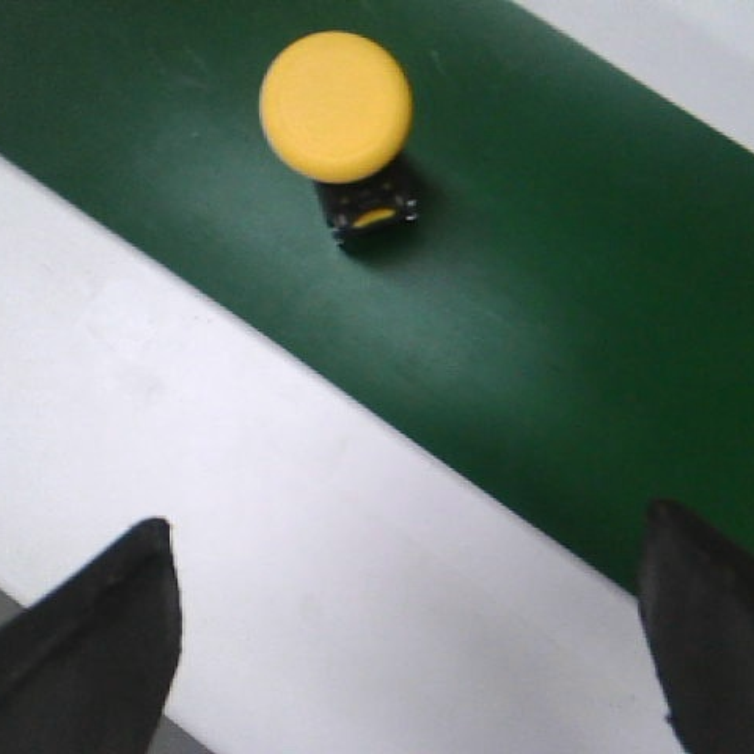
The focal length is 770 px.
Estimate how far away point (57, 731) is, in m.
0.077
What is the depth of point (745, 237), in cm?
26.6
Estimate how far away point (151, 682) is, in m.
0.101
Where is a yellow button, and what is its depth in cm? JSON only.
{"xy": [336, 95], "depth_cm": 20.1}
